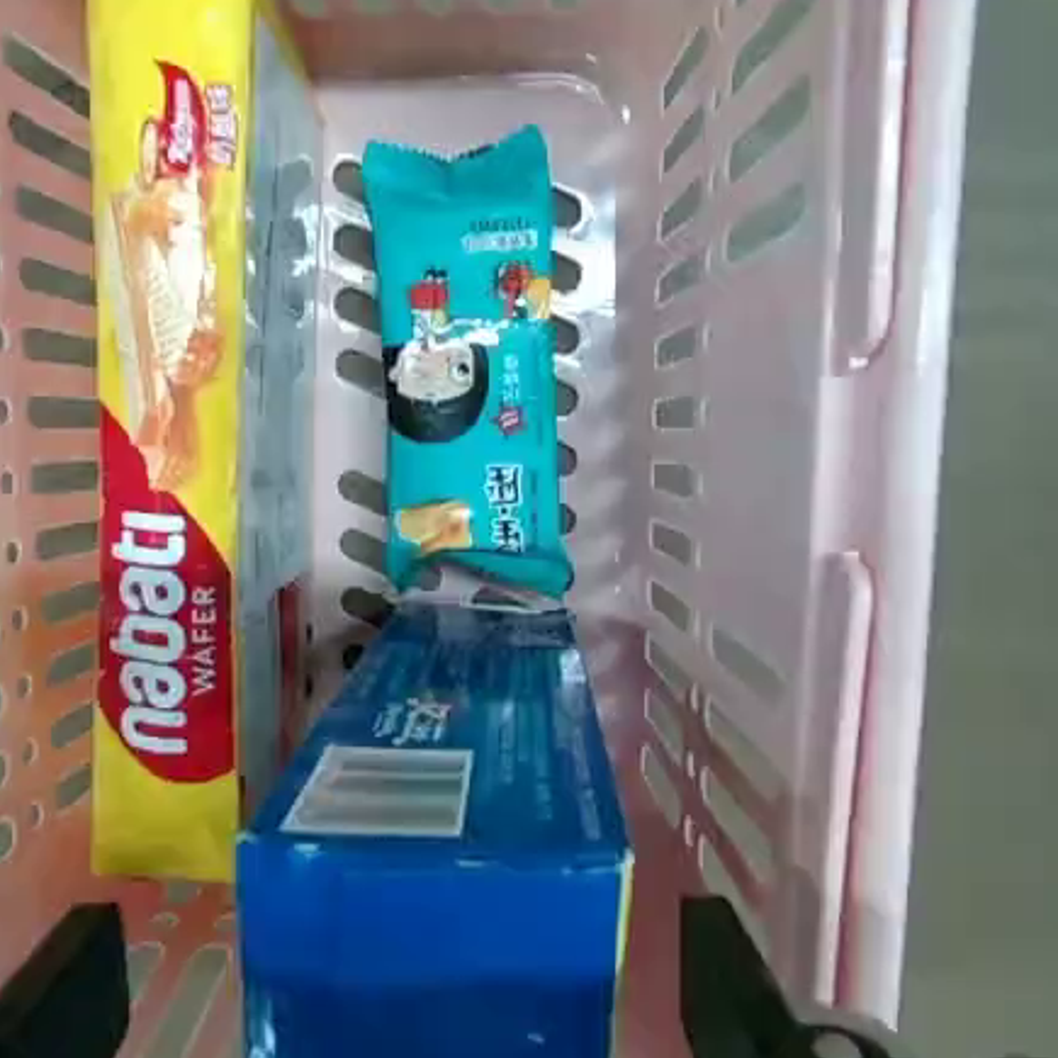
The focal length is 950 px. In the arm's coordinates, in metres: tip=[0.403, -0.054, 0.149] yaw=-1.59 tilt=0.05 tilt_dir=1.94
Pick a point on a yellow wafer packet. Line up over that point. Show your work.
Yellow wafer packet: at (171, 477)
Where the gripper would land: (411, 905)
Error right in the picture ≈ -0.054 m
Error up in the picture ≈ 0.069 m
Picture right, in the arm's axes = (cos(yaw), sin(yaw)) = (cos(-1.59), sin(-1.59)) = (-0.019, -1.000)
Picture up, in the arm's axes = (-sin(yaw), cos(yaw)) = (1.000, -0.019)
Move = error right × picture right + error up × picture up = -0.054 × (-0.019, -1.000) + 0.069 × (1.000, -0.019) = (0.070, 0.053) m
New position = tip + move = (0.403, -0.054) + (0.070, 0.053) = (0.473, -0.001) m
Length of the move = √(0.070² + 0.053²) = 0.088 m
Lined up to begin with (within 0.02 m)? 0.088 ≥ 0.02, so no
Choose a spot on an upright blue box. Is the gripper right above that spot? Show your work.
Upright blue box: at (436, 888)
Where the gripper would land: (411, 905)
Error right in the picture ≈ 0.007 m
Error up in the picture ≈ 0.017 m
Picture right, in the arm's axes = (cos(yaw), sin(yaw)) = (cos(-1.59), sin(-1.59)) = (-0.019, -1.000)
Picture up, in the arm's axes = (-sin(yaw), cos(yaw)) = (1.000, -0.019)
Move = error right × picture right + error up × picture up = 0.007 × (-0.019, -1.000) + 0.017 × (1.000, -0.019) = (0.017, -0.007) m
New position = tip + move = (0.403, -0.054) + (0.017, -0.007) = (0.420, -0.061) m
Length of the move = √(0.017² + (-0.007)²) = 0.018 m
Lined up (within 0.02 m)? 0.018 < 0.02, so yes
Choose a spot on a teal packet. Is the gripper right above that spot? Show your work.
Teal packet: at (465, 390)
Where the gripper would land: (411, 905)
Error right in the picture ≈ 0.005 m
Error up in the picture ≈ 0.090 m
Picture right, in the arm's axes = (cos(yaw), sin(yaw)) = (cos(-1.59), sin(-1.59)) = (-0.019, -1.000)
Picture up, in the arm's axes = (-sin(yaw), cos(yaw)) = (1.000, -0.019)
Move = error right × picture right + error up × picture up = 0.005 × (-0.019, -1.000) + 0.090 × (1.000, -0.019) = (0.090, -0.007) m
New position = tip + move = (0.403, -0.054) + (0.090, -0.007) = (0.493, -0.061) m
Length of the move = √(0.090² + (-0.007)²) = 0.090 m
Lined up (within 0.02 m)? 0.090 ≥ 0.02, so no
